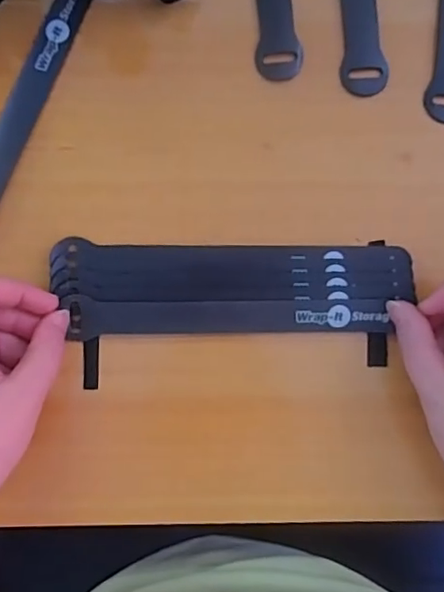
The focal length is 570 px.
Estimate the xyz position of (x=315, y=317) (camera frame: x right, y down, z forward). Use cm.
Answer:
(5.2, 1.2, 32.2)

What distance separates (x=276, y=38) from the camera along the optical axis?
335 mm

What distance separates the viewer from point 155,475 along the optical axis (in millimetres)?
326

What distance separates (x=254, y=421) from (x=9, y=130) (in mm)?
219

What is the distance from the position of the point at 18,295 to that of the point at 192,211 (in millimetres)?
107

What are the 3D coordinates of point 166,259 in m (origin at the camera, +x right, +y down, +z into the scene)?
(-0.032, -0.021, 0.325)

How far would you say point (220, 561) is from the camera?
0.356 meters

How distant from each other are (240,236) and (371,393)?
11.6cm

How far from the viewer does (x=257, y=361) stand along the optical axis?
12.91 inches

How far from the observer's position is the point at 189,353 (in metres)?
0.327

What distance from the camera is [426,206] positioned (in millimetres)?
337

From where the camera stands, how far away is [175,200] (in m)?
0.327

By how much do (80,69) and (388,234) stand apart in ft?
0.668

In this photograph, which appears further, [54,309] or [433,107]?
[433,107]

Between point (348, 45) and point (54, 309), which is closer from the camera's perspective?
point (54, 309)

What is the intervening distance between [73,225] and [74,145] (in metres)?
0.047

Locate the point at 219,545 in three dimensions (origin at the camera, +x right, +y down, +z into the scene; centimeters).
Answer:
(-0.2, 16.6, 37.4)

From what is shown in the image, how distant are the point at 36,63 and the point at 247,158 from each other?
133mm

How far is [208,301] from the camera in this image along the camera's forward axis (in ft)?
1.062

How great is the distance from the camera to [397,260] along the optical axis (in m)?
0.328
